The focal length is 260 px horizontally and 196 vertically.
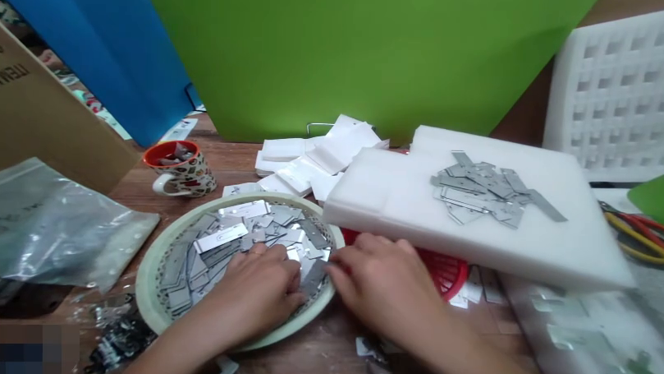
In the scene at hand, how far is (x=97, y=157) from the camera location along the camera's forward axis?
0.459 meters

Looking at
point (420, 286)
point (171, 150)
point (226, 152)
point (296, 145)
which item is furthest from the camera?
point (226, 152)

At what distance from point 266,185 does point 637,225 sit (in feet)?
1.880

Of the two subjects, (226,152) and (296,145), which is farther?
(226,152)

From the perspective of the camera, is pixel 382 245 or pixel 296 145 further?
pixel 296 145

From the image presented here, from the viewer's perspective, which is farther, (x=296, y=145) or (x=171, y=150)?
(x=296, y=145)

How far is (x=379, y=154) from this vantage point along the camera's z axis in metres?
0.391

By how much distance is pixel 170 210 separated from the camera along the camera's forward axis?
474 millimetres

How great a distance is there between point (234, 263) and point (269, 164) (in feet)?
0.851

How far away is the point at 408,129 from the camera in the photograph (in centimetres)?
54.1

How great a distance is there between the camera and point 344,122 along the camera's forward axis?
50.8 centimetres

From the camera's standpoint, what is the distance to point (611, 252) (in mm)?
294

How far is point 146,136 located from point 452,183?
0.621m

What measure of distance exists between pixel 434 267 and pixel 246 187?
1.219 ft

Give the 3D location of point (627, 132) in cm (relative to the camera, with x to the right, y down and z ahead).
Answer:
(48.9, -11.9, 40.7)

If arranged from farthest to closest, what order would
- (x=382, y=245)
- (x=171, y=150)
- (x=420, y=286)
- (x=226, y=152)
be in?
1. (x=226, y=152)
2. (x=171, y=150)
3. (x=382, y=245)
4. (x=420, y=286)

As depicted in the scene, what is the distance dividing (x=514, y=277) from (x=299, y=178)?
0.388 m

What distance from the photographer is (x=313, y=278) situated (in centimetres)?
32.9

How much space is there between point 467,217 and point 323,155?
0.282 meters

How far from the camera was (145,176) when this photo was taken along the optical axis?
0.547 m

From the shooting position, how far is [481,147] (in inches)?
16.55

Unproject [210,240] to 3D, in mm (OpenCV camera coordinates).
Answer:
(-156, 91, 344)

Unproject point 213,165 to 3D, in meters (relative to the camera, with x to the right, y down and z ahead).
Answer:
(-0.252, -0.061, 0.552)
